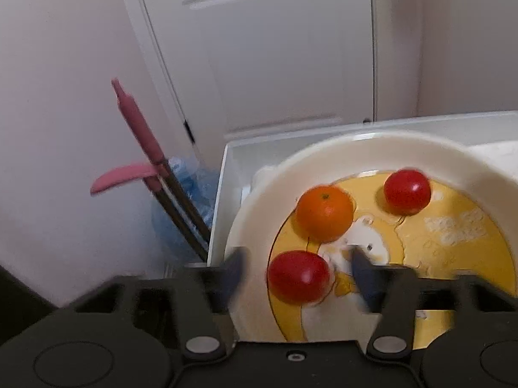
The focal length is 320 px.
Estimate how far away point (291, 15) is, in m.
0.94
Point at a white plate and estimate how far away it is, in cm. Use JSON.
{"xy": [337, 158], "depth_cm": 23.3}
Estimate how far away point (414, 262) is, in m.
0.19
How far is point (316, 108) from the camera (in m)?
1.21
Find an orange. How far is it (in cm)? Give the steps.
Location: (323, 208)
Edges: (304, 232), (345, 192)
Size in pixels = √((345 - 304)² + (232 - 192)²) = 57 px
True size ≈ 3.6 cm
Distance from the camera = focal length × true size / size in pixels = 320 × 3.6 / 57 = 20.2 cm
